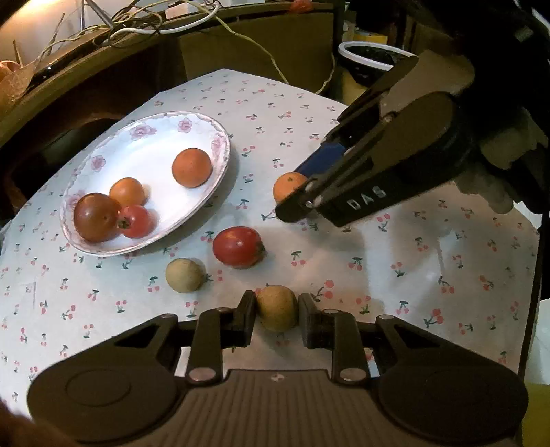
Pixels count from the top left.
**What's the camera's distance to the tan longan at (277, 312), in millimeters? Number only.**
140

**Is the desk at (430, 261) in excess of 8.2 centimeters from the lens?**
yes

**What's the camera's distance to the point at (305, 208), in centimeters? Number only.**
17.1

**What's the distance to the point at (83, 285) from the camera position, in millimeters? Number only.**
179

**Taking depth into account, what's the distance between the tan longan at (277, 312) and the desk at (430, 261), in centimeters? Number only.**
13.4

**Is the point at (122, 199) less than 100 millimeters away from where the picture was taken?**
no

